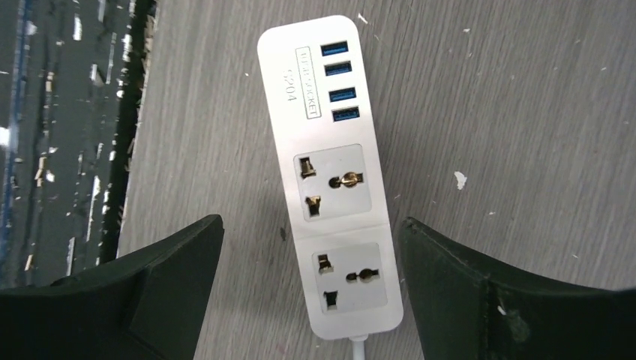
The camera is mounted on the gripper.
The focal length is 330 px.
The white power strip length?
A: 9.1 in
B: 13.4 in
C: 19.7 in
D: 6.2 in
D
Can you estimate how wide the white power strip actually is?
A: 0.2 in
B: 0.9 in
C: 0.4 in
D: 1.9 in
D
